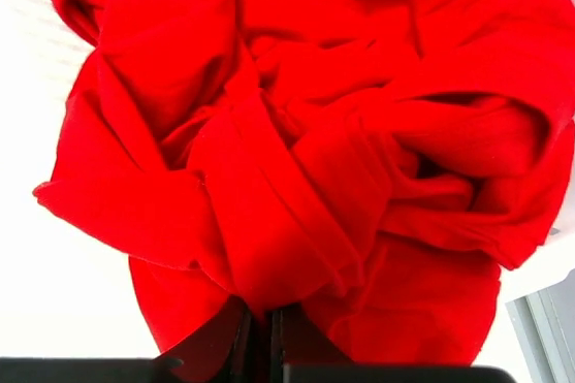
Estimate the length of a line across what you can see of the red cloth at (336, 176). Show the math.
Physical span ≈ 18.0 cm
Opposite edges: (53, 176), (568, 176)
Span in pixels = 568 − 53 = 515 px
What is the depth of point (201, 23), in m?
0.144
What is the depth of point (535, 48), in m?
0.138
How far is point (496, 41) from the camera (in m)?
0.139
